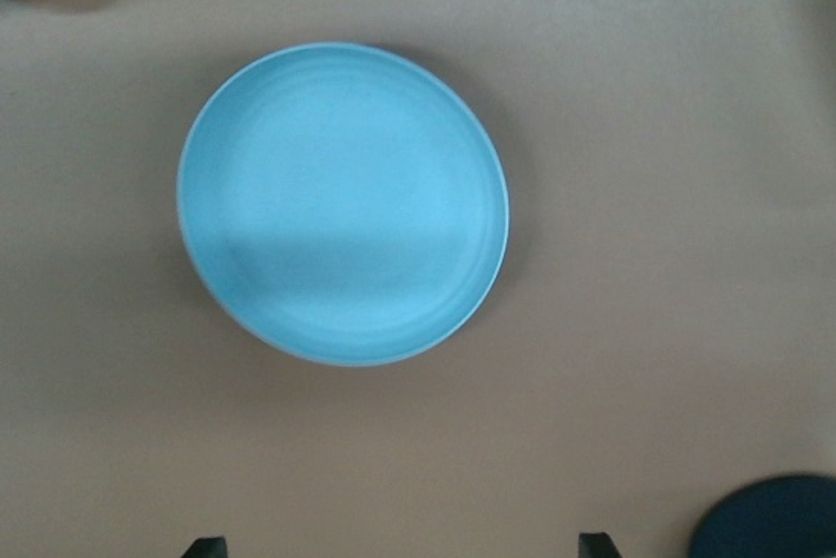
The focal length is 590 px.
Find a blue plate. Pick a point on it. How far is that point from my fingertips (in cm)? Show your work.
Where the fingertips would meet: pixel (405, 541), depth ≈ 16.4 cm
Blue plate: pixel (343, 201), depth ≈ 37.8 cm
Ahead = object depth − fingertip depth = 37.8 − 16.4 = 21.4 cm
Right of the fingertips ≈ -5.4 cm
Down from the fingertips ≈ -13.9 cm
Straight-line distance = √(ahead² + right² + down²) = √(21.4² + (-5.4)² + (-13.9)²) = 26.1 cm
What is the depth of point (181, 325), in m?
0.420
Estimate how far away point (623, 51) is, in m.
0.334
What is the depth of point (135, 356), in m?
0.432
